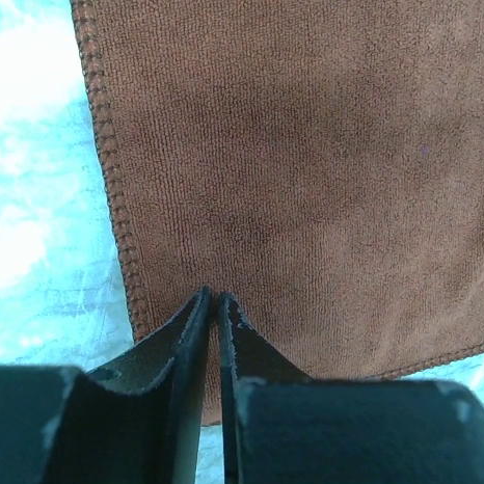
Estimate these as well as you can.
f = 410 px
In the direction the fingers point, how far is the brown towel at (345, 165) ahead of the jaws?
A: 3.9 cm
B: 2.1 cm
C: 0.6 cm
D: 1.1 cm
A
Which way must you shift to be aligned with the brown towel: left or right?
A: left
B: right
B
